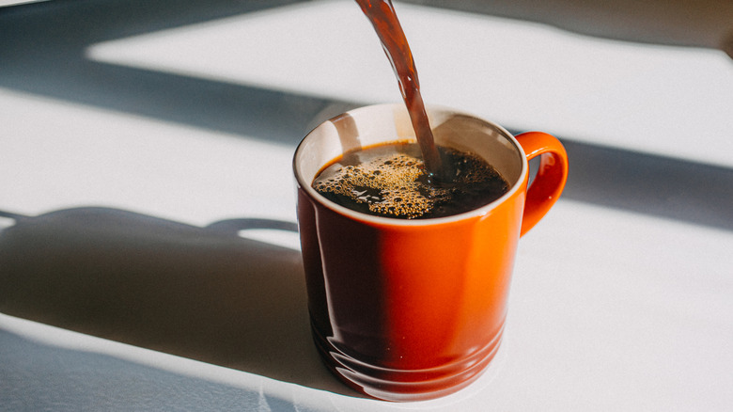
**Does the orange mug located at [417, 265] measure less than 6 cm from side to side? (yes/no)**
no

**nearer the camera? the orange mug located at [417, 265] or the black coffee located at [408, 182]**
the orange mug

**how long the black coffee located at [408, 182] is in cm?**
8.1 cm

